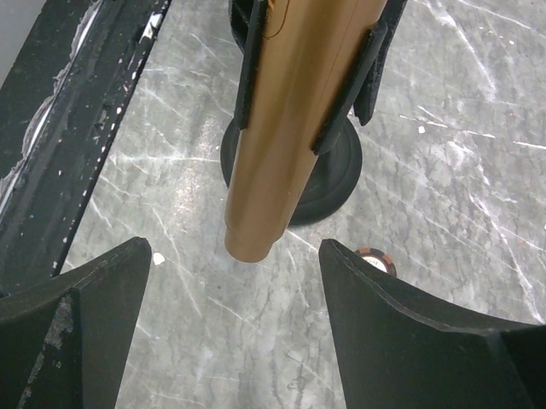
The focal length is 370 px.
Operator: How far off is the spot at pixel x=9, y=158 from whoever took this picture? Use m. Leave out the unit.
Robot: 0.300
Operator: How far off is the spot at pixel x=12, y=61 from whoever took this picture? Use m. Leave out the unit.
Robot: 0.327
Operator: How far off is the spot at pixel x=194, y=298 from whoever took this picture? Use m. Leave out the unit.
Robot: 0.278
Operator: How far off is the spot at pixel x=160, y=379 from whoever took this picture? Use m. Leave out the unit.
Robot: 0.262
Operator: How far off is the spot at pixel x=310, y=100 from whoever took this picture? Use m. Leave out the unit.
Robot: 0.116
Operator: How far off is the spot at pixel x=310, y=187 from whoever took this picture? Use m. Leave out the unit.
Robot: 0.296
